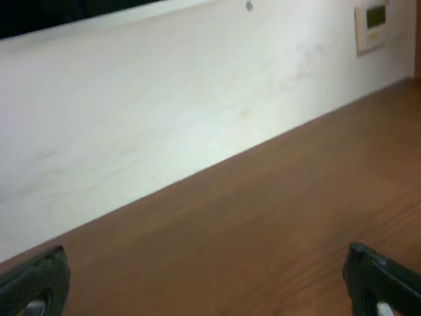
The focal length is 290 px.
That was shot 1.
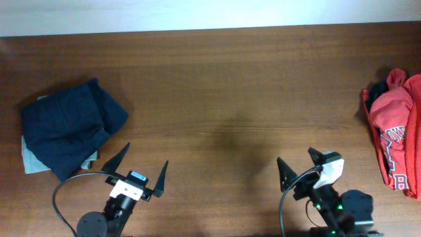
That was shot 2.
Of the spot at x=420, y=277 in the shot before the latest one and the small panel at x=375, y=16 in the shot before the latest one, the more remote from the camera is the small panel at x=375, y=16 in the shot before the latest one.
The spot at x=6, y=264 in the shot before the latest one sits 55.0 cm from the camera.
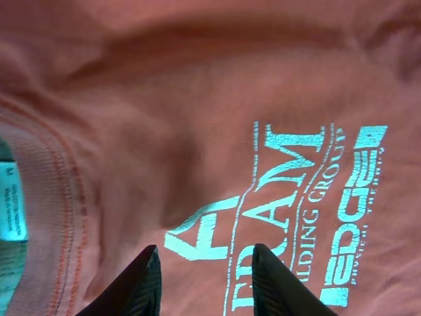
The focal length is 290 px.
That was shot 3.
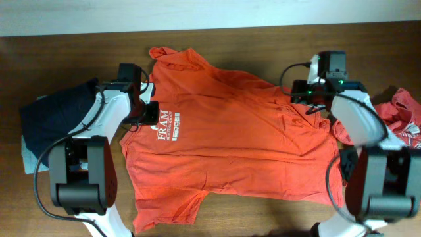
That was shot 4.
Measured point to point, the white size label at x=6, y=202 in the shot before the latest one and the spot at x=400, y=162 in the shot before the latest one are 17.0 cm apart.
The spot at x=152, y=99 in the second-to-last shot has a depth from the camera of 10.6 cm.
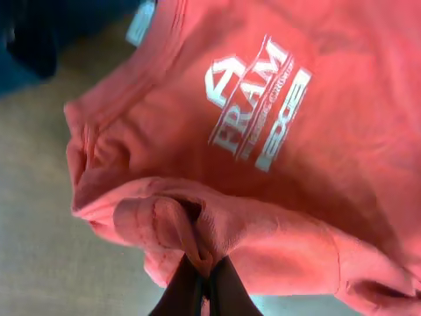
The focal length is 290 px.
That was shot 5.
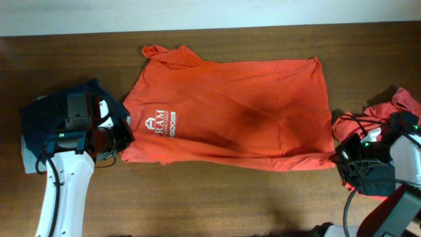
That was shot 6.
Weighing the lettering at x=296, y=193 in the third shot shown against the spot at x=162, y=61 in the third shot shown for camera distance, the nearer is the spot at x=162, y=61 in the third shot shown.
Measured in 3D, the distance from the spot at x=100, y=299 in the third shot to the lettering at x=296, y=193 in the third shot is 9.2 cm.
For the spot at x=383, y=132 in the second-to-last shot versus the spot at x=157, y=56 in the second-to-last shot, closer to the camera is the spot at x=157, y=56 in the second-to-last shot.
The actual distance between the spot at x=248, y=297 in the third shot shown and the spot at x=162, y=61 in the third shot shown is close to 11.6 cm.
